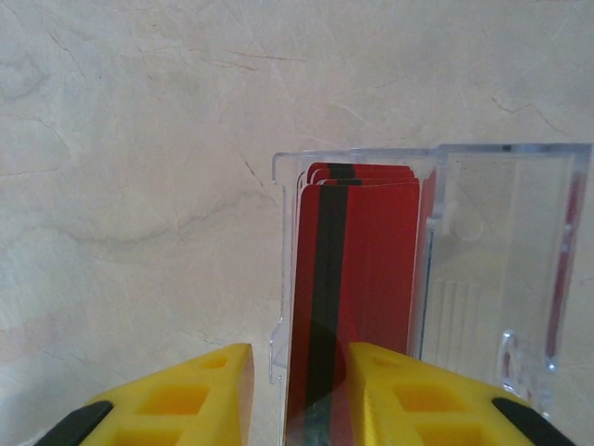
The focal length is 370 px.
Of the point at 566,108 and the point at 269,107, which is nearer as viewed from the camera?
the point at 566,108

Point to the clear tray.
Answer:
[492,232]

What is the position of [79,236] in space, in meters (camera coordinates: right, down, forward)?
(-0.165, 0.009, 0.280)

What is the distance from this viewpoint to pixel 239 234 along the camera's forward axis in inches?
8.34

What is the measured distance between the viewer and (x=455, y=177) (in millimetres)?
157

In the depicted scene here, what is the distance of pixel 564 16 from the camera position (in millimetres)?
133

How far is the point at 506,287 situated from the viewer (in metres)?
0.154

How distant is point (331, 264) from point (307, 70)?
4.93 inches

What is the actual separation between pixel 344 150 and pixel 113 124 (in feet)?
0.541

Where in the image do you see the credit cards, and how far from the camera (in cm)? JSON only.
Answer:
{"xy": [362, 279], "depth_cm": 9.1}

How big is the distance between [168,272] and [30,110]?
180 mm

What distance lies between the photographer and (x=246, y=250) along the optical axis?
211mm

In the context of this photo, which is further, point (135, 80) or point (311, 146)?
point (135, 80)

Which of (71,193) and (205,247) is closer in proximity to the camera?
(205,247)

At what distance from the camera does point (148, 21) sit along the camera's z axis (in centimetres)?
22.0

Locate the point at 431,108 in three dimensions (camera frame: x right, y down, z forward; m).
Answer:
(0.060, -0.050, 0.157)

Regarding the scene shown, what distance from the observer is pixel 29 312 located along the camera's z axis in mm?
331

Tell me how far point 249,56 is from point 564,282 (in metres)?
0.180

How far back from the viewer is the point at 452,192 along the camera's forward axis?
6.23 inches
